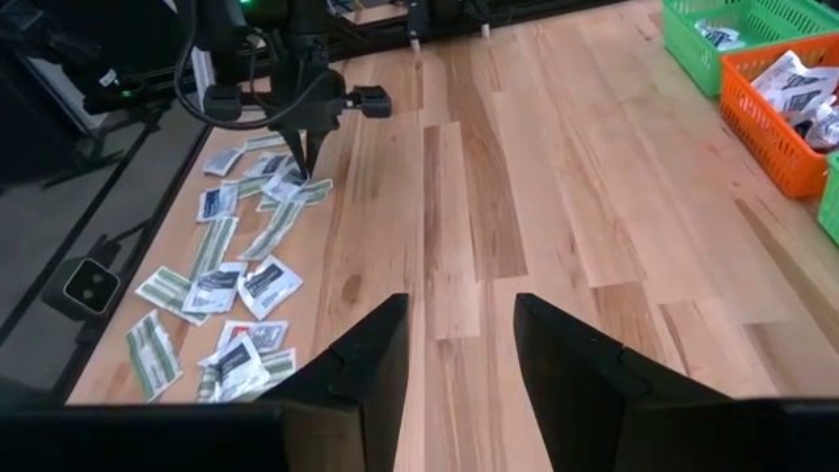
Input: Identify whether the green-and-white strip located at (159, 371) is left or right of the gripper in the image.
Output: Left, as far as I can tell.
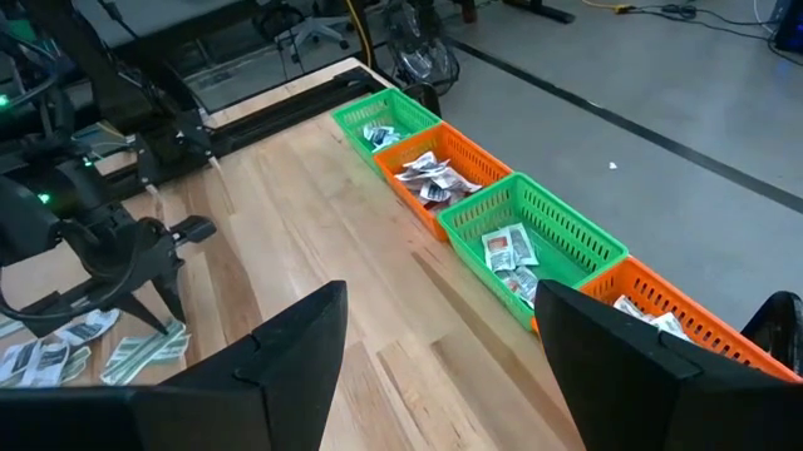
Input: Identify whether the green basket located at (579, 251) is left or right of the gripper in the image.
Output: Right, as far as I can tell.
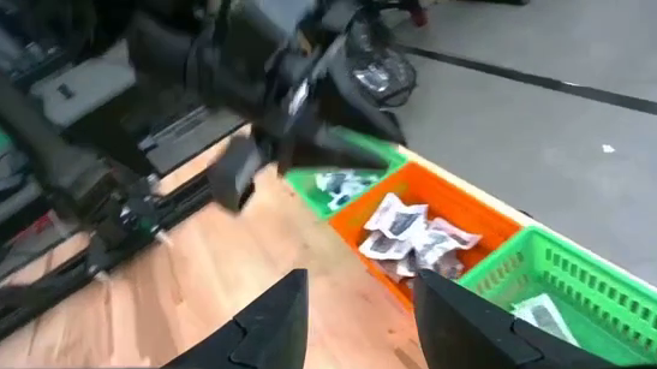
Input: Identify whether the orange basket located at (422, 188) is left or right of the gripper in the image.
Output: Right, as far as I can tell.
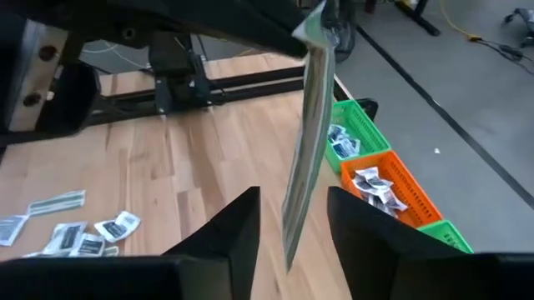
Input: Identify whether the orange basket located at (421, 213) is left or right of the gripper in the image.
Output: Right, as far as I can tell.
